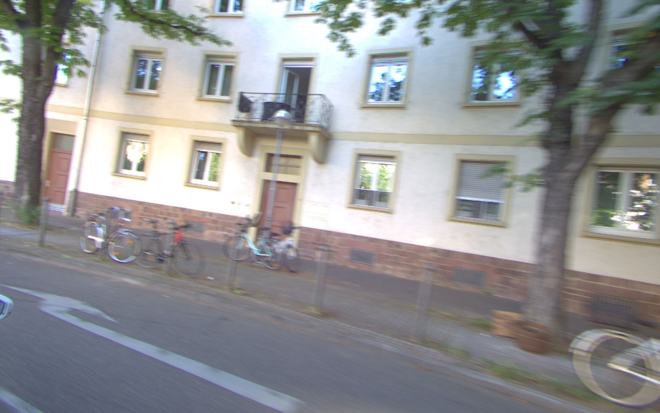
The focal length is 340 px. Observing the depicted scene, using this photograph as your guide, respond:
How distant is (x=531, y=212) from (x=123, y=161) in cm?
1388

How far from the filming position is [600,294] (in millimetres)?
7562

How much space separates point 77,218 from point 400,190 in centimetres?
1197

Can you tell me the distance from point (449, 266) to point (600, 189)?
156 inches

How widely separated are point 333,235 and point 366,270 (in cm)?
149

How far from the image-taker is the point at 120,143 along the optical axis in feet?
42.2

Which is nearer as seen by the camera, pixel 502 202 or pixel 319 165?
pixel 502 202

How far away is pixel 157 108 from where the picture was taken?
12.6 m

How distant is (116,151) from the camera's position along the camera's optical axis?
506 inches

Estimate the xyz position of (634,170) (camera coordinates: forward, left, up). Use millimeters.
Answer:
(7618, -6797, 974)

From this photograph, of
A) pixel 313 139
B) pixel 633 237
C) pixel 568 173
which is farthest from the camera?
pixel 313 139

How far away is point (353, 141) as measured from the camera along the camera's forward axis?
34.8 ft

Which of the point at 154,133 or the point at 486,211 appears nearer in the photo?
the point at 486,211

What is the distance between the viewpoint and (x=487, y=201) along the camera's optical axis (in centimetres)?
905

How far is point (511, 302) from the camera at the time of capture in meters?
8.14

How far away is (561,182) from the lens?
17.1ft

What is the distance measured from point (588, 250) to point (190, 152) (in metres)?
12.3

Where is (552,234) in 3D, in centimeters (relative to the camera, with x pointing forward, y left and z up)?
(527, -343, -28)

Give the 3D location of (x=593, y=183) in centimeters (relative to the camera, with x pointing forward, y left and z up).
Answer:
(778, -602, 72)

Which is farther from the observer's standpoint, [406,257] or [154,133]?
[154,133]

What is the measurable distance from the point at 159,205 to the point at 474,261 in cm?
1077

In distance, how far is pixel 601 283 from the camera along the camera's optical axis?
24.7 ft

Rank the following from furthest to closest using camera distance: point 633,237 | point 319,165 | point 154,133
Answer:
1. point 154,133
2. point 319,165
3. point 633,237
